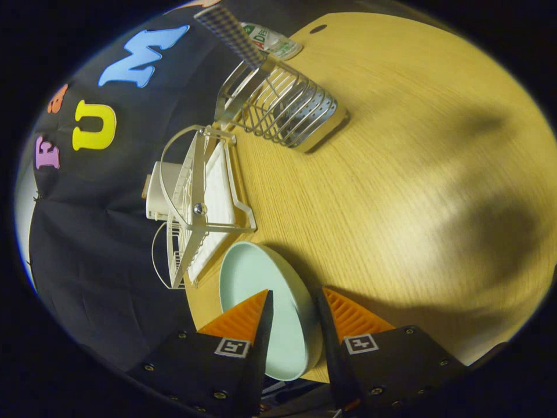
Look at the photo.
Q: The table near x=411, y=174 and the point at x=307, y=248: which is further from the camera? Reply in plain English.
A: That's the point at x=307, y=248.
Q: The point at x=207, y=96 and the point at x=318, y=249: which is further from the camera? Reply in plain English.
A: That's the point at x=207, y=96.
Q: The point at x=209, y=311 and the point at x=145, y=145: which is further from the camera? Reply in plain English.
A: That's the point at x=145, y=145.
Q: The point at x=387, y=190 and the point at x=311, y=247: which is further from the camera? Reply in plain English.
A: That's the point at x=311, y=247.
Q: Judging from the image, how far is the point at x=209, y=311 from the table near x=411, y=174? Reply in plain English.
A: roughly 499 mm
